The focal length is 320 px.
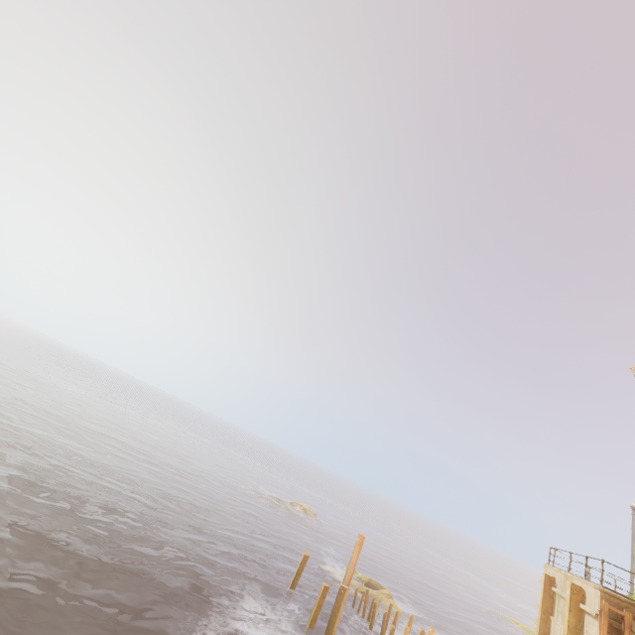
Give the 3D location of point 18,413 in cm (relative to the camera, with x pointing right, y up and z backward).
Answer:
(-3277, -1049, -3478)

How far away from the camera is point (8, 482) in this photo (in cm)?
1945

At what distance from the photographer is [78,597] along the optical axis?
13109mm

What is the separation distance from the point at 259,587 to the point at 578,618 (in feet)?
58.1

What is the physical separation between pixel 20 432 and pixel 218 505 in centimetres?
2057

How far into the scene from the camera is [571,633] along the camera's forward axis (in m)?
13.3

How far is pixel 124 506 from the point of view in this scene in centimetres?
2394

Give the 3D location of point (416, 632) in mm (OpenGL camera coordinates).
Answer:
(8216, -26215, -26422)

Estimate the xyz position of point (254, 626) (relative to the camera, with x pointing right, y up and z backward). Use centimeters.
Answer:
(-333, -1635, -1680)

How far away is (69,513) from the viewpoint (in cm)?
1928

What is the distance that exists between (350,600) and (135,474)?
23.6 m

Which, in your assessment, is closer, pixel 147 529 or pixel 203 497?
pixel 147 529

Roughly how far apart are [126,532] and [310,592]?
47.0 ft

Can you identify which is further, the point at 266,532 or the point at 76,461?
the point at 266,532

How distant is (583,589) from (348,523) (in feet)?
214

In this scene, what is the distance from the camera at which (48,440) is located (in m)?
30.7

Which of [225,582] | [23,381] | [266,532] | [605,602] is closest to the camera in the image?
[605,602]

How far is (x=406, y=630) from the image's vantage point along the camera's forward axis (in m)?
18.6

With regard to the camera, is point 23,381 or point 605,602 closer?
point 605,602

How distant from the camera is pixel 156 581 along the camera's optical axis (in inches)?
654

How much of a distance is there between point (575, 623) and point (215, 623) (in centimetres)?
1618

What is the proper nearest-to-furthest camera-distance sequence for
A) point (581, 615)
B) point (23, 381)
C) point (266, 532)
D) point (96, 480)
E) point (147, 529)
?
point (581, 615)
point (147, 529)
point (96, 480)
point (266, 532)
point (23, 381)

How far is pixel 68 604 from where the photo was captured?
12.5 metres
